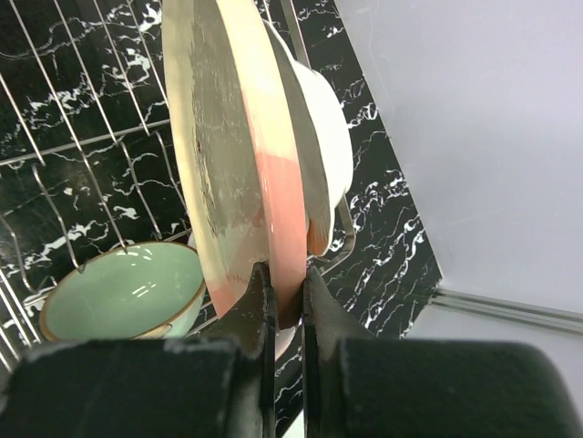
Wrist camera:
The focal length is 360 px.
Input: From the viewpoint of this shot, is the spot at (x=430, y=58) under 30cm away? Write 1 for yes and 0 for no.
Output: 0
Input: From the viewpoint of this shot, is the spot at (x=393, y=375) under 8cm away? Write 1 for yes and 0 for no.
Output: 1
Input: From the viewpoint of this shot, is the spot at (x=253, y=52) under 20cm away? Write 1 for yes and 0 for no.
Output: 1
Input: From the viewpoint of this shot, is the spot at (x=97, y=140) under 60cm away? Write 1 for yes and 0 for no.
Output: 1
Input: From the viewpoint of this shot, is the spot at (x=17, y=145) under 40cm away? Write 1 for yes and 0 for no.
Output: 1
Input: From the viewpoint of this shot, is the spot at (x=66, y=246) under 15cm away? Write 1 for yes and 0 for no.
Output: 0
